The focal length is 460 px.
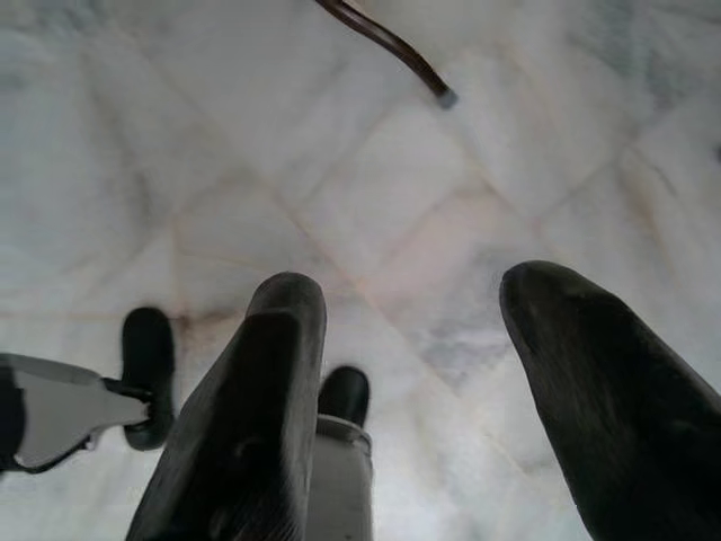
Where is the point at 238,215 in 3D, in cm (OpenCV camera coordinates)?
(-18.3, -6.6, 67.1)

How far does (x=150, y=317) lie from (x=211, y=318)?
85 millimetres

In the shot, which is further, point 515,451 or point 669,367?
point 515,451

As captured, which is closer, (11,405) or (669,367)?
(669,367)

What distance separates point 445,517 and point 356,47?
0.697 meters

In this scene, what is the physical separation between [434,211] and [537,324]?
601mm

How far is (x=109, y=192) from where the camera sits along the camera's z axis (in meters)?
0.675

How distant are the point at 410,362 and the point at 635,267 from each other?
0.362 meters

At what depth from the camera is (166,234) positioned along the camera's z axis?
667 millimetres

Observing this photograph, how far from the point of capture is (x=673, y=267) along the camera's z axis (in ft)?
2.227

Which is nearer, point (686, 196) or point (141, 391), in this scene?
point (141, 391)

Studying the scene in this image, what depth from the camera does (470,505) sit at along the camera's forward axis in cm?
63.9

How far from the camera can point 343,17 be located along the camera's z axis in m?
0.563

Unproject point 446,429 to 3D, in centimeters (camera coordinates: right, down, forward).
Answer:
(11.8, 24.0, 64.8)

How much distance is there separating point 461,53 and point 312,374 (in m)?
0.720

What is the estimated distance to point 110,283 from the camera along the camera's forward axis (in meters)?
0.661

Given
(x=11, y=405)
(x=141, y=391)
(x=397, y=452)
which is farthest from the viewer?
(x=397, y=452)

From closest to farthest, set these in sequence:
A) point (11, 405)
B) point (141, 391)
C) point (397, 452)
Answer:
point (11, 405) → point (141, 391) → point (397, 452)

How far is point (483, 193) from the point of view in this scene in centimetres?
68.0

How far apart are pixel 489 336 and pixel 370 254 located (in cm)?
20.9

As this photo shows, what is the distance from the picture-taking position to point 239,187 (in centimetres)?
67.5

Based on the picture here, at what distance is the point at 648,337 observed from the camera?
0.216ft

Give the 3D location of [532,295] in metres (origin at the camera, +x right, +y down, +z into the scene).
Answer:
(0.033, 0.007, 0.089)
